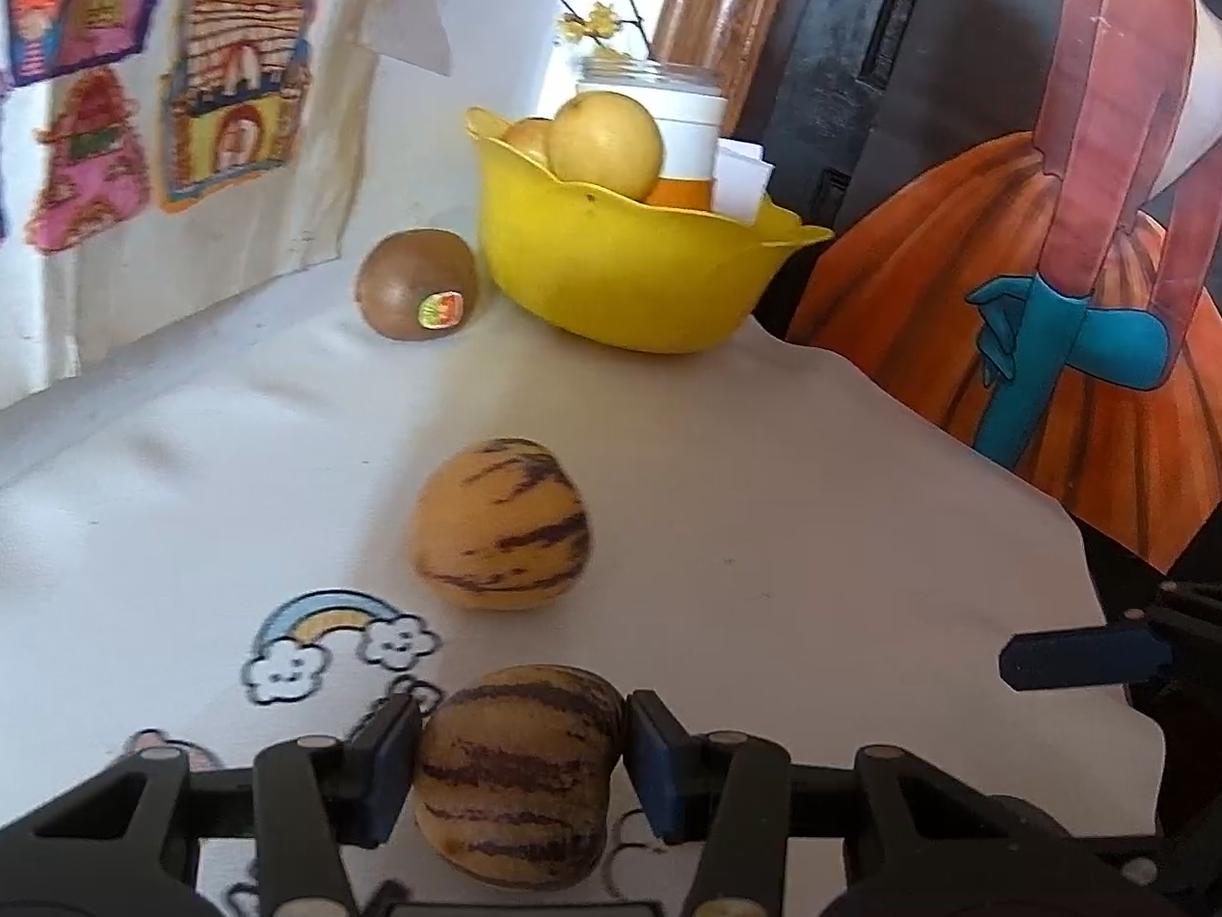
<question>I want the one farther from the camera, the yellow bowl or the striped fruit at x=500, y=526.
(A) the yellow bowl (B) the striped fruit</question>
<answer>A</answer>
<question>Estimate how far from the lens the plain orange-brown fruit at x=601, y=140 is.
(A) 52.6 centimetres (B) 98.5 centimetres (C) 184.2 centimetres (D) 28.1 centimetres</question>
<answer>D</answer>
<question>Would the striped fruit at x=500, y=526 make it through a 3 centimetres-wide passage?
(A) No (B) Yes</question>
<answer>A</answer>
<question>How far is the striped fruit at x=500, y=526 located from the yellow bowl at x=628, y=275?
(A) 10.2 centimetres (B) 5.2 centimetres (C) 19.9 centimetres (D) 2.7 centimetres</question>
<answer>C</answer>
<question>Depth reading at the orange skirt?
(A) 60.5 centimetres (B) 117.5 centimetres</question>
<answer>A</answer>
